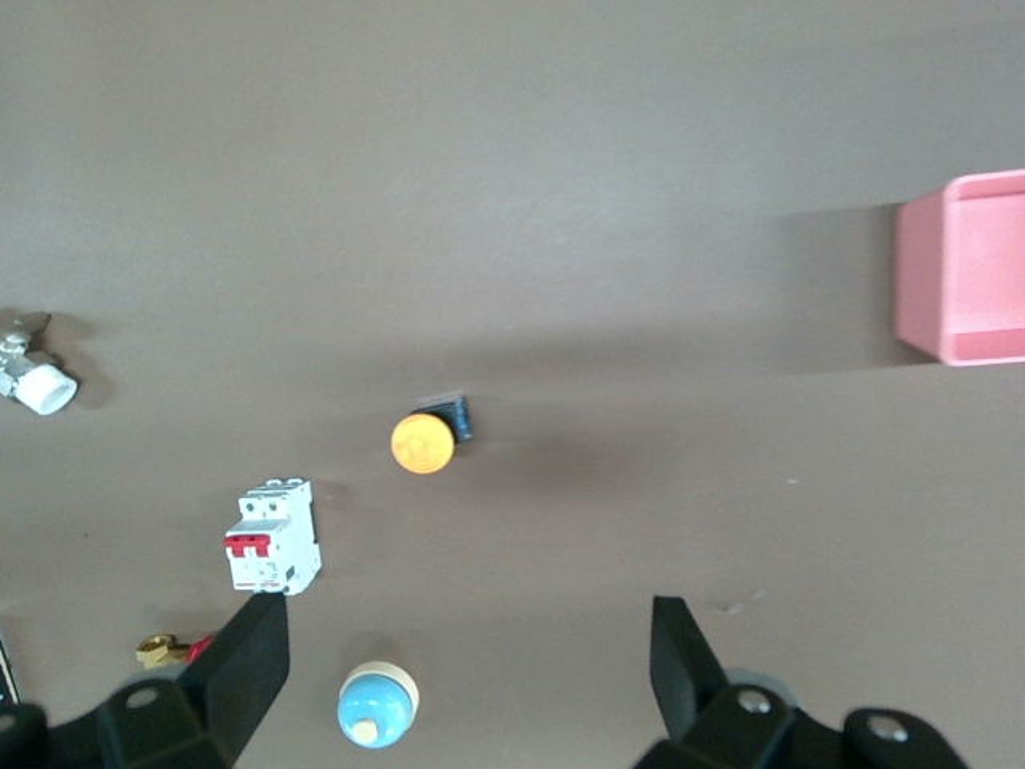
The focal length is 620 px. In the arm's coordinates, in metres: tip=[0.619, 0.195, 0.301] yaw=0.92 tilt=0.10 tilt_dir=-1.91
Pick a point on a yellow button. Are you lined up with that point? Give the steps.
Yellow button: at (422, 439)
Spot straight below the gripper: (536, 408)
Gap right in the picture ~ -0.069 m
Gap up in the picture ~ -0.007 m
Picture right, in the arm's axes = (cos(yaw), sin(yaw)) = (cos(0.92), sin(0.92)) = (0.606, 0.796)
Picture up, in the arm's axes = (-sin(yaw), cos(yaw)) = (-0.796, 0.606)
Move = gap right * picture right + gap up * picture up = -0.069 * (0.606, 0.796) + (-0.007) * (-0.796, 0.606) = (-0.036, -0.059) m
Target = tip + move = (0.619, 0.195) + (-0.036, -0.059) = (0.583, 0.136) m
Length of the move = sqrt((-0.036)**2 + (-0.059)**2) = 0.069 m
Lined up (within 0.02 m)? 0.069 >= 0.02, so no
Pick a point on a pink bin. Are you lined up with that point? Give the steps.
Pink bin: at (977, 276)
Spot straight below the gripper: (536, 408)
Gap right in the picture ~ 0.302 m
Gap up in the picture ~ 0.093 m
Picture right, in the arm's axes = (cos(yaw), sin(yaw)) = (cos(0.92), sin(0.92)) = (0.606, 0.796)
Picture up, in the arm's axes = (-sin(yaw), cos(yaw)) = (-0.796, 0.606)
Move = gap right * picture right + gap up * picture up = 0.302 * (0.606, 0.796) + 0.093 * (-0.796, 0.606) = (0.109, 0.297) m
Target = tip + move = (0.619, 0.195) + (0.109, 0.297) = (0.728, 0.492) m
Length of the move = sqrt(0.109**2 + 0.297**2) = 0.316 m
Lined up (within 0.02 m)? 0.316 >= 0.02, so no
